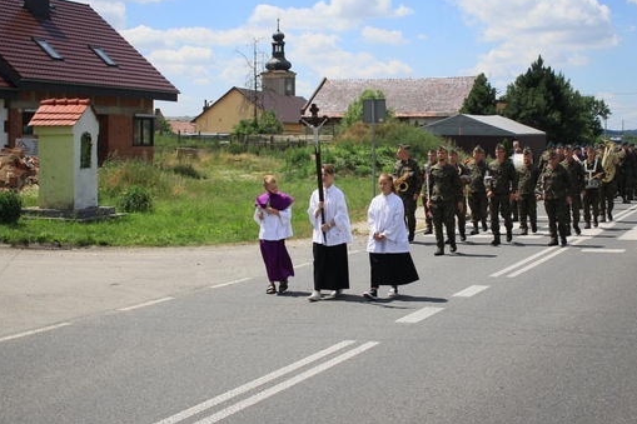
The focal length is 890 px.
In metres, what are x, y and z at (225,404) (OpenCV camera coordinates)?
(-0.62, 1.30, 6.07)

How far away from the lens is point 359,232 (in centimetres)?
1889

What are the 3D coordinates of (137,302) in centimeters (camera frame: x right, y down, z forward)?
(-213, 105, 1053)

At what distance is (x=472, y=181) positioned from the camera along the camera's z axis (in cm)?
1756

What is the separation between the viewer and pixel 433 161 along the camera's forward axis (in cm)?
1641

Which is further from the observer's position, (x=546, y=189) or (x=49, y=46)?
(x=49, y=46)

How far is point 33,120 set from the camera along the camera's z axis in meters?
19.3

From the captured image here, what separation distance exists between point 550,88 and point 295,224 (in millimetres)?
55495

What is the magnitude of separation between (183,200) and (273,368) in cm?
1655

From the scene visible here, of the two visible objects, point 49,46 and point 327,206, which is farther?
point 49,46

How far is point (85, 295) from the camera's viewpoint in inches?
432

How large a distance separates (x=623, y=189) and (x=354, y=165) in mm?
12078

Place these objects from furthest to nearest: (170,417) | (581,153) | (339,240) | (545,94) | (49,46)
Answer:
(545,94), (49,46), (581,153), (339,240), (170,417)

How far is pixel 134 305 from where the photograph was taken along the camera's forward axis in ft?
33.7

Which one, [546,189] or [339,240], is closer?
[339,240]

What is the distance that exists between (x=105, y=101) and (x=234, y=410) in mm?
31111

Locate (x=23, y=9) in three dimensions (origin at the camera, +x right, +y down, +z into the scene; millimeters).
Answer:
(-12191, -8377, 36769)

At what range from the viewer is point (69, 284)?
38.8 ft

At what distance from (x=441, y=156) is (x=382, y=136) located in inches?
1018

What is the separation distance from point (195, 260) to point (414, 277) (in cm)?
492

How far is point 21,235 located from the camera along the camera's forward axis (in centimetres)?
1613

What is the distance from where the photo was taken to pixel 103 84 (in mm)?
34658

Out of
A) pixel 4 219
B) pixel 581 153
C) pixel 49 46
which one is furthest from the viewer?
pixel 49 46
